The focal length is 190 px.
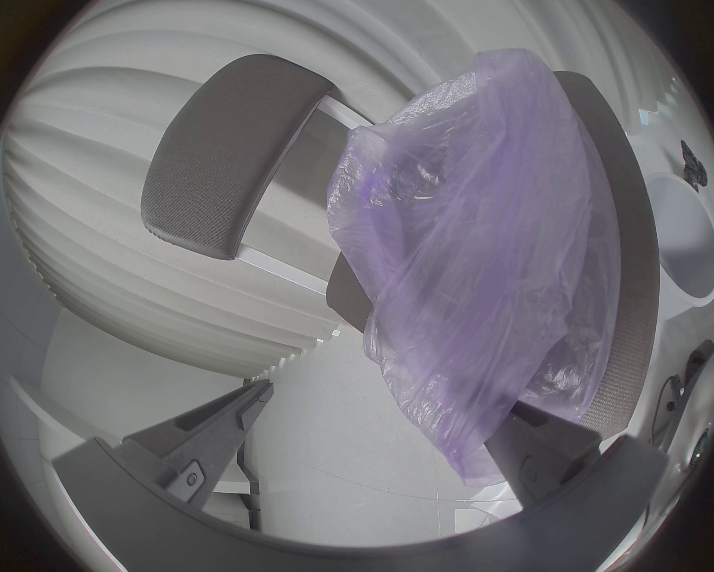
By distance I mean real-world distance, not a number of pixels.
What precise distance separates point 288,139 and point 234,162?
0.332 ft

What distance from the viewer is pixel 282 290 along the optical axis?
69.1 centimetres

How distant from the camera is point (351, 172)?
0.191 m

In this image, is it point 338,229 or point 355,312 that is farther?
point 355,312

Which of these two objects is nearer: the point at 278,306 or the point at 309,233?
the point at 309,233

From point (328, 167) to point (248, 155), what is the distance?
0.198 meters

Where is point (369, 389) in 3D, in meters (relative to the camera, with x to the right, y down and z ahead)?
(0.051, 0.406, 0.700)

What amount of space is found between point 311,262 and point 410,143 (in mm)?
486

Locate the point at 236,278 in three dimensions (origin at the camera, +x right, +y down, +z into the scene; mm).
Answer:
(-412, -26, 599)

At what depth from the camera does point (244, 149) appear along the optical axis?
235 mm

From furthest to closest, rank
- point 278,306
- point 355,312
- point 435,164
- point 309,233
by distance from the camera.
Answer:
1. point 278,306
2. point 309,233
3. point 355,312
4. point 435,164

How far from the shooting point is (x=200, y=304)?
670 millimetres

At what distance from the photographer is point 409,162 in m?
0.186

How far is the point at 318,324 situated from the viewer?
0.897m

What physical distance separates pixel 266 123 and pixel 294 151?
0.109 meters

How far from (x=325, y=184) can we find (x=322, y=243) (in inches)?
8.52

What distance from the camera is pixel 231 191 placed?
0.238 metres

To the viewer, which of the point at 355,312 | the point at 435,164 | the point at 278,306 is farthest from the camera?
the point at 278,306

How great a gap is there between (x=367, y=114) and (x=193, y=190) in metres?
0.341

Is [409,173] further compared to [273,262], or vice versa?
[273,262]

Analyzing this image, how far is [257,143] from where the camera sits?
0.796ft

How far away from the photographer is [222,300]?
0.669 meters

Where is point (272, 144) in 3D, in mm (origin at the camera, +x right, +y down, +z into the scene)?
(-137, -231, 256)
